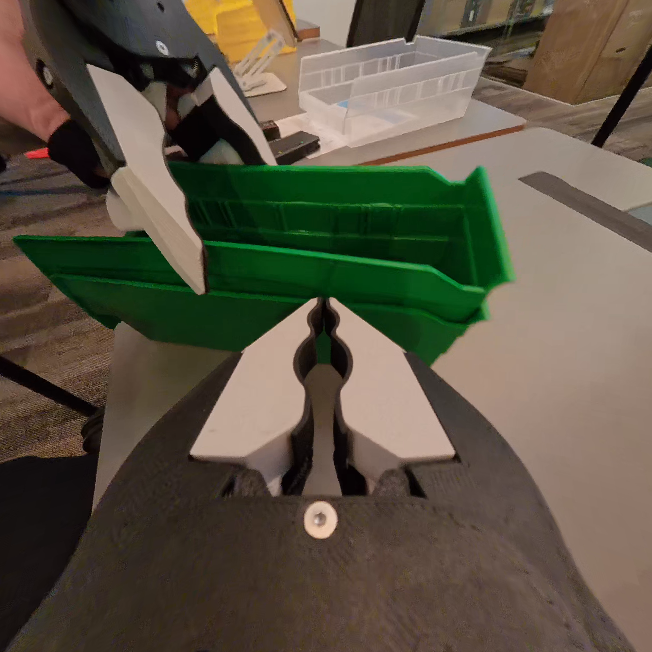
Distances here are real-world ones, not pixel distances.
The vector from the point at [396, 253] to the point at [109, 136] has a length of 0.193 metres.
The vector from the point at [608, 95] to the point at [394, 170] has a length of 3.723 metres.
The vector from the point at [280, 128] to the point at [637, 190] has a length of 0.617 metres.
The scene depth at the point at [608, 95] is 2.395 metres.
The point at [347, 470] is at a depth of 0.196 metres.
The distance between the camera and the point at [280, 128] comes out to 0.604 metres.
